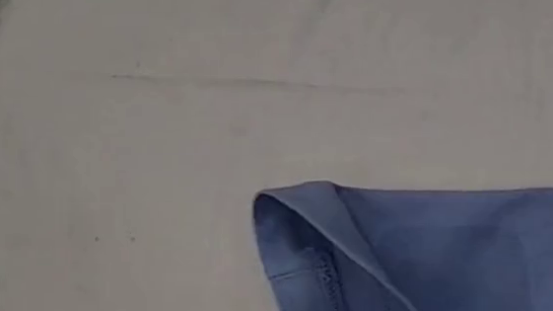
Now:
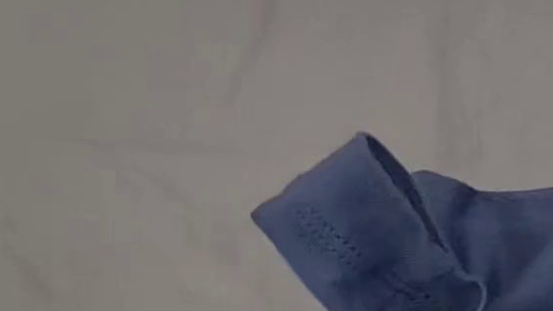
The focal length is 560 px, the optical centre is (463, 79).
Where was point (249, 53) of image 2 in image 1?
[317, 7]
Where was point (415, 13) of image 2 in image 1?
out of view
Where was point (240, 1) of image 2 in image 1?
out of view
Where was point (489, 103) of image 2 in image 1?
out of view
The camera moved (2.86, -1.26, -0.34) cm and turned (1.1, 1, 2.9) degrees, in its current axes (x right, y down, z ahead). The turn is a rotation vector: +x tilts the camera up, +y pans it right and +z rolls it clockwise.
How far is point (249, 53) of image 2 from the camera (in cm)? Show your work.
Same point in image 1: (317, 7)
Lens distortion: too large to triangulate
Estimated depth ~ 25.6 cm
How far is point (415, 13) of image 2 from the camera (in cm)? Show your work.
Same point in image 1: out of view, so can't triangulate
Estimated depth ~ 26.1 cm
